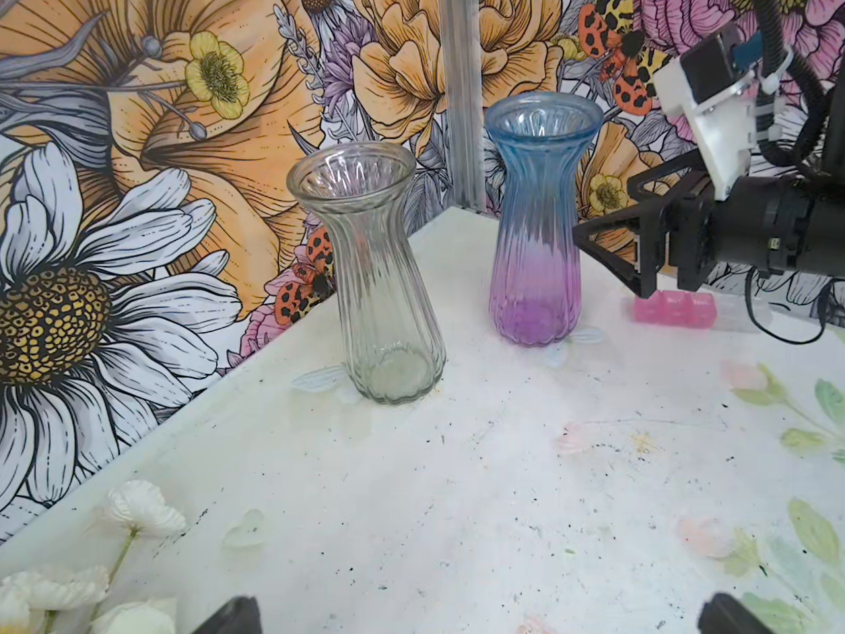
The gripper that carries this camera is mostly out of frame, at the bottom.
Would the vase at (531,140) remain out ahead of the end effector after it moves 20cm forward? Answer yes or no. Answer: Yes
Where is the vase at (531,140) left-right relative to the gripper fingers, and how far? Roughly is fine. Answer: Taken left-right from the claw, the vase at (531,140) is located 2in to the right.
